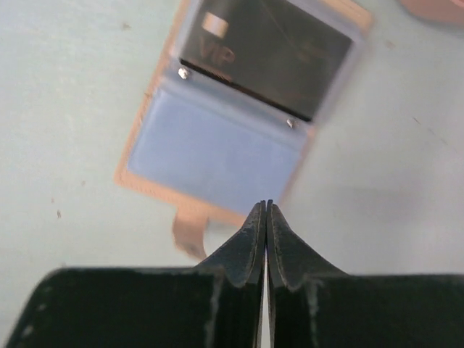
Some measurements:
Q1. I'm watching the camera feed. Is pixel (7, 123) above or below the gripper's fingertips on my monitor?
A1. Pixel (7, 123) appears above the gripper's fingertips in the camera image.

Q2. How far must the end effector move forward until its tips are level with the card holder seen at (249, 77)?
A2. I'd say 7.3 cm.

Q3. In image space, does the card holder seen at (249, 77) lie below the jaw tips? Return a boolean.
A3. False.

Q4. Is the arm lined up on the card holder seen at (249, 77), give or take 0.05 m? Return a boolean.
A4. true

